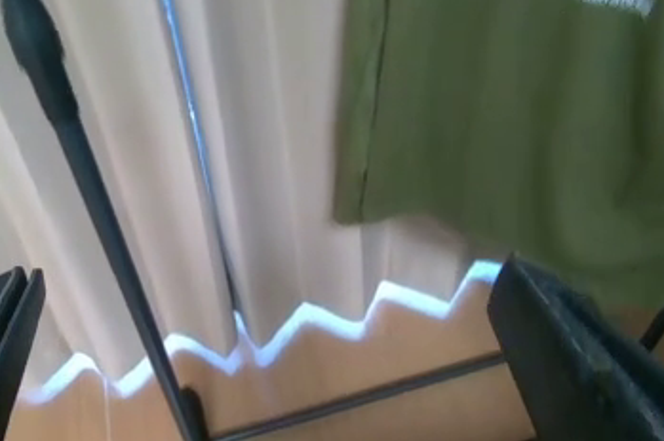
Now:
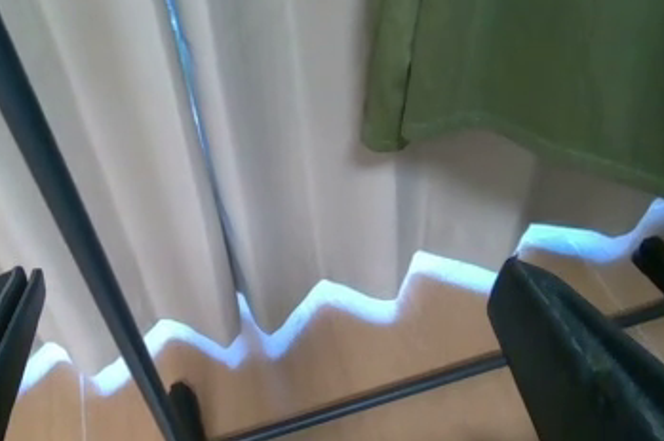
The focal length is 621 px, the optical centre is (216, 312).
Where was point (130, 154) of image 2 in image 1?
[160, 220]
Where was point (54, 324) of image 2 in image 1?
[86, 337]
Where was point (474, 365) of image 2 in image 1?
[426, 378]
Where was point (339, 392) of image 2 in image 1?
[316, 396]
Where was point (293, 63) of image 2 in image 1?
[283, 159]
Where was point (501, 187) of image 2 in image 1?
[444, 239]
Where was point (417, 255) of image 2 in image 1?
[382, 284]
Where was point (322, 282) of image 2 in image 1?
[303, 305]
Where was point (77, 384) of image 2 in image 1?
[101, 388]
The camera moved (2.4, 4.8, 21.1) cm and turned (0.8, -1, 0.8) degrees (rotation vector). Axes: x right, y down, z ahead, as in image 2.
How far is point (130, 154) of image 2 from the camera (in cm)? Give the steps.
Match in image 1: (160, 220)
Lens distortion: small
With the camera's turn undone = (160, 220) rotated by (-0.8, 1, -0.8) degrees = (170, 230)
Disparity in y = 230 - 154 = 76 px
Pixels from centre = 230 - 312 = -82 px
Depth = (focal length * move down - pixels from centre * move ahead) / disparity = (621 * 4.8 - (-82) * 21.1) / 76 = (2980.8 - (-1730.2)) / 76 = 4711 / 76 = 62.0 cm
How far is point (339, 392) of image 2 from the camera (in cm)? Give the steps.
Match in image 1: (316, 396)
Lens distortion: small
With the camera's turn undone = (316, 396) rotated by (-0.8, 1, -0.8) degrees = (329, 404)
Disparity in y = 404 - 392 = 12 px
Pixels from centre = 404 - 312 = 92 px
Depth = (focal length * move down - pixels from centre * move ahead) / disparity = (621 * 4.8 - 92 * 21.1) / 12 = (2980.8 - 1941.2) / 12 = 1039.6 / 12 = 86.6 cm
